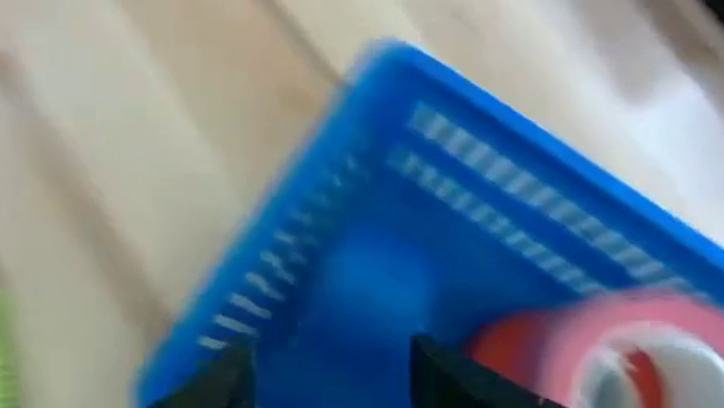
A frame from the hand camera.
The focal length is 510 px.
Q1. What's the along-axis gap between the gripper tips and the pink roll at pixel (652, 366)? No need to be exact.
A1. 3 cm

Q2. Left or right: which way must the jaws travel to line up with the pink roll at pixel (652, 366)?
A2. Right

